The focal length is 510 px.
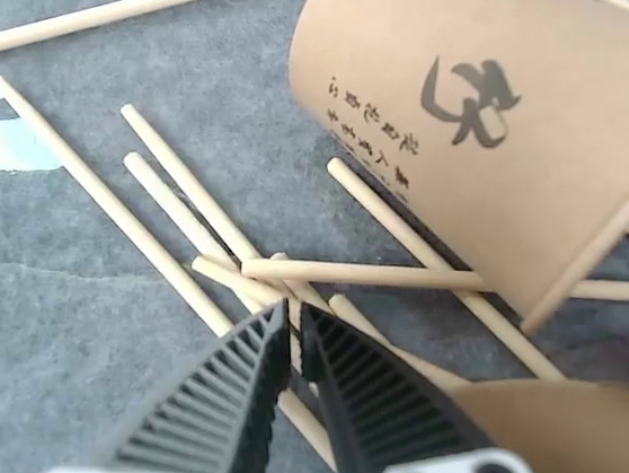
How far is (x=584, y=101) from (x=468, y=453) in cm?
5.7

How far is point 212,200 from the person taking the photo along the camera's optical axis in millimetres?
157

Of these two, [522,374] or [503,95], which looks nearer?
[503,95]

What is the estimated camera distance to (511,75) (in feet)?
0.285

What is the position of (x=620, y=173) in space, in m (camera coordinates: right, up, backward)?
(0.046, 0.009, -0.076)

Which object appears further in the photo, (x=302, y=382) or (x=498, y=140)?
(x=302, y=382)

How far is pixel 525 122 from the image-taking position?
0.279ft

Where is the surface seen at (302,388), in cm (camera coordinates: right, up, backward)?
(-0.3, -4.2, -14.2)

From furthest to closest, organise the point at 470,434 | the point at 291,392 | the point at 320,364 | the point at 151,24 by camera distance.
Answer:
the point at 151,24 → the point at 291,392 → the point at 320,364 → the point at 470,434

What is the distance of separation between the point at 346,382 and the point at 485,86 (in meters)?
0.058

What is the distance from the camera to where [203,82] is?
16.8cm

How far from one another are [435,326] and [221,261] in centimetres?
6.5

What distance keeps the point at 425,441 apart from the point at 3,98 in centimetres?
16.8

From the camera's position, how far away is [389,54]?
0.334 ft

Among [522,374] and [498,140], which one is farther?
[522,374]

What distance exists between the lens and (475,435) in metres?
0.078

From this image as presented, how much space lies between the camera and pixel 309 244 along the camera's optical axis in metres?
0.153

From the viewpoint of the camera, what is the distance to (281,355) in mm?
114

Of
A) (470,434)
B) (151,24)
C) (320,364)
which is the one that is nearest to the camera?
(470,434)

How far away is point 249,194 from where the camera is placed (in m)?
0.158

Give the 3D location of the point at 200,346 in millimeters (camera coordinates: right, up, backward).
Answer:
(-33, -31, -146)

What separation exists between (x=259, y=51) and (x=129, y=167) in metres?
0.057

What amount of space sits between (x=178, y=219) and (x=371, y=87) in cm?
7.7
